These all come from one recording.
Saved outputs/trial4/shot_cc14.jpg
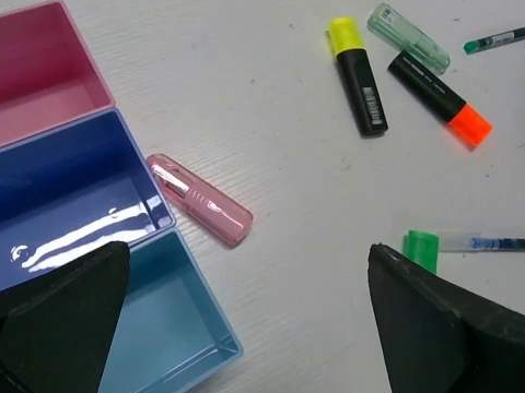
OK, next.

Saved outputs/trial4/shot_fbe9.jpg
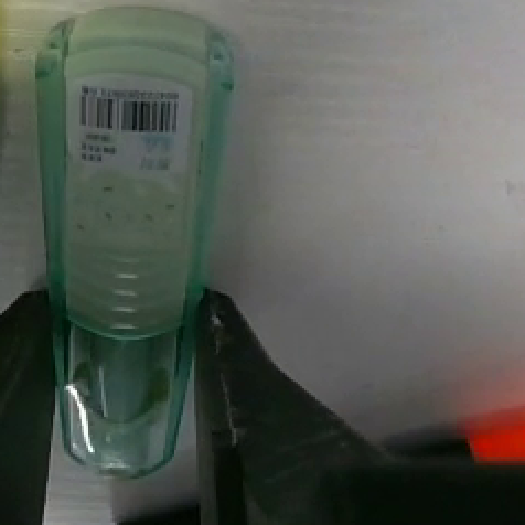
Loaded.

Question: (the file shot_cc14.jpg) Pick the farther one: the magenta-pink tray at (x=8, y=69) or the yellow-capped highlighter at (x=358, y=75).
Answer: Comparing the magenta-pink tray at (x=8, y=69) with the yellow-capped highlighter at (x=358, y=75), the object at greater depth is the yellow-capped highlighter.

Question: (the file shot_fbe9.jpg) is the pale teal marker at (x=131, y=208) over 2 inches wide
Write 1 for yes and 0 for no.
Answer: 0

